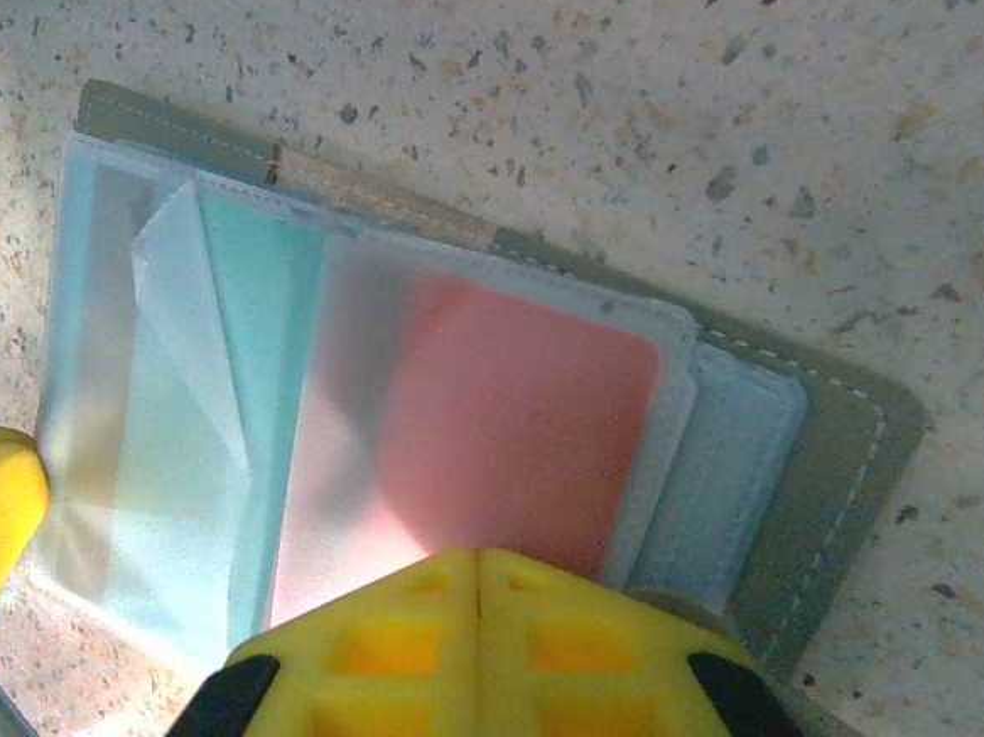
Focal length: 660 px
Q: Looking at this frame, should the TCP go left to align with the card holder at pixel column 849, row 468?
A: nope
Q: By how much should the gripper move forward to bring its tips level with the pink card at pixel column 520, row 408?
A: 0.9 cm
Q: Homework: in the wrist camera image, how far above or below the gripper axis is the pink card at pixel column 520, row 408?
A: up 2.4 cm
Q: Sideways distance, fingertips to the pink card at pixel column 520, row 408?
A: right 0.5 cm
